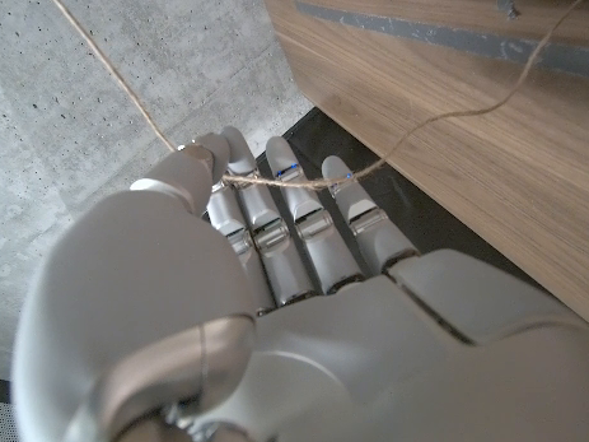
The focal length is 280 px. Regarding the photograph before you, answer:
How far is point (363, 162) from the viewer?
0.641 metres

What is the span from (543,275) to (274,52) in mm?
736

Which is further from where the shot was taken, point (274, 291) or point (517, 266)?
point (517, 266)

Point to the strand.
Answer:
(281,184)

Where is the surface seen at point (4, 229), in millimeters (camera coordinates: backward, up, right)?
(-730, -23, -837)

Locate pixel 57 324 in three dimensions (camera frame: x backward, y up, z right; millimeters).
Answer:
(-42, -15, -39)

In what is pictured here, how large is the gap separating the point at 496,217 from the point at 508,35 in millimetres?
206

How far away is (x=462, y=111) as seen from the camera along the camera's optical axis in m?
0.333

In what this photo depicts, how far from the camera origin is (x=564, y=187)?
27.6 centimetres

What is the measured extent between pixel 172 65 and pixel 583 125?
0.764 m

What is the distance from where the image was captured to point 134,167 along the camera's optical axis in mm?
796

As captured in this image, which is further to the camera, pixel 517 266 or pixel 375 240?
pixel 517 266

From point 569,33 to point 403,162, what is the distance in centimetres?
31.8

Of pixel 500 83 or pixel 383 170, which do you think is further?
pixel 383 170

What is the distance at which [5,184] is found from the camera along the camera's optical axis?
0.675m

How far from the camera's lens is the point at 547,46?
224 millimetres

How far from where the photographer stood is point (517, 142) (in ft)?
0.958

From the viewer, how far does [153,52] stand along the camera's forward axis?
2.204 feet
